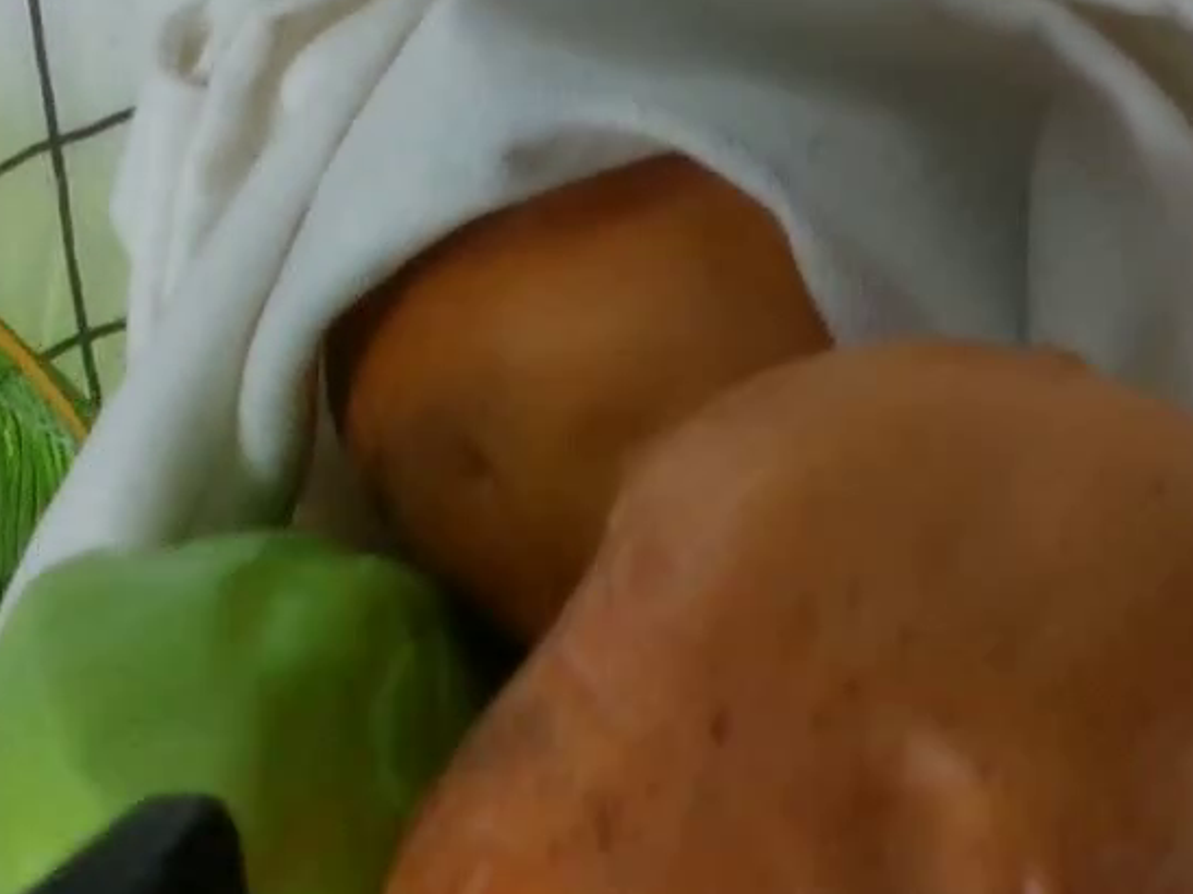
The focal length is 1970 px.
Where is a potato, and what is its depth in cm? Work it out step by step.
Position in the image: (607, 301)
Edges: (393, 525), (729, 185)
Size in pixels = sqrt((729 - 393)^2 + (525 - 185)^2) = 478 px
Actual size ≈ 4.4 cm
Distance from the camera = focal length * actual size / size in pixels = 1970 * 4.4 / 478 = 18.1 cm
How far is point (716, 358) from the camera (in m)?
0.174
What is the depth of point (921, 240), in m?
0.179
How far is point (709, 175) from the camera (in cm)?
17.9
